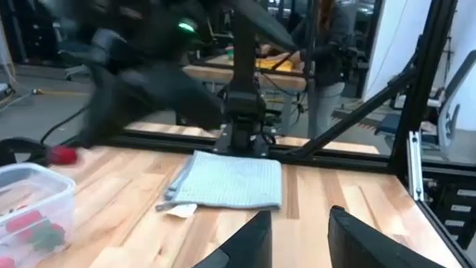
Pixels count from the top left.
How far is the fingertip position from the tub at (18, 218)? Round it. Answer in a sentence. It measures 35 centimetres.
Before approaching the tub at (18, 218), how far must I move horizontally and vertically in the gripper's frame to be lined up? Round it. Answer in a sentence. You'd move 28 centimetres to the left and 10 centimetres down.
